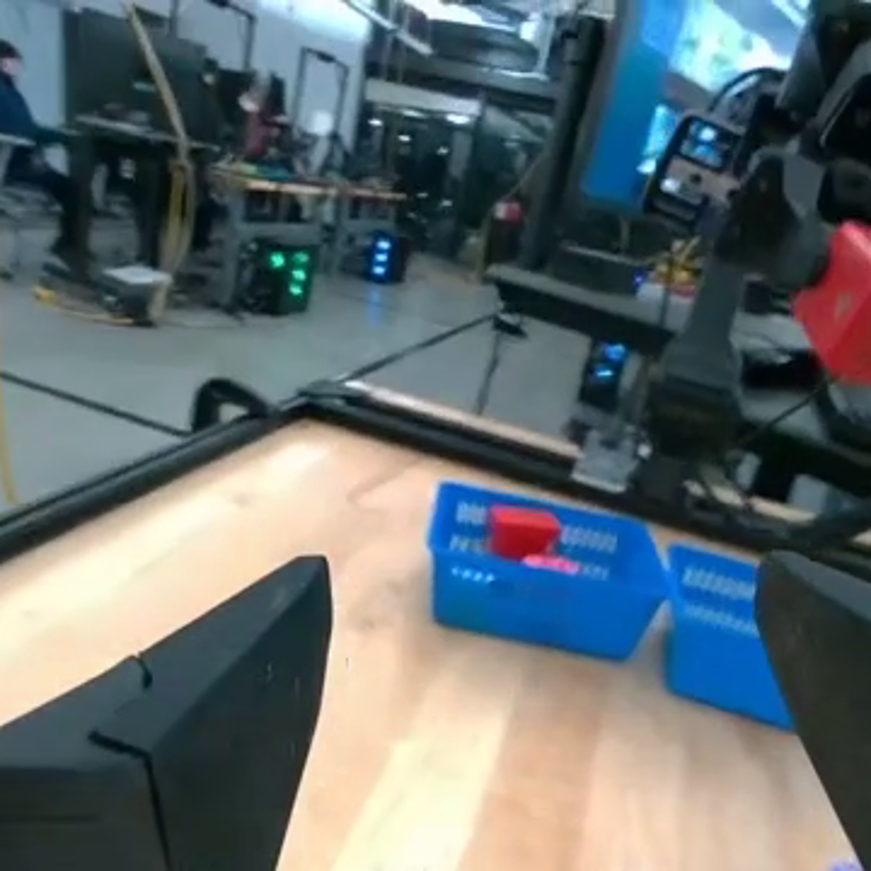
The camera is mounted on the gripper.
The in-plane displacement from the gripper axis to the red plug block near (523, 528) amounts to 2.5 cm to the right and 17.4 cm down.
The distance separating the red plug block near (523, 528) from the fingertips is 41.2 cm.
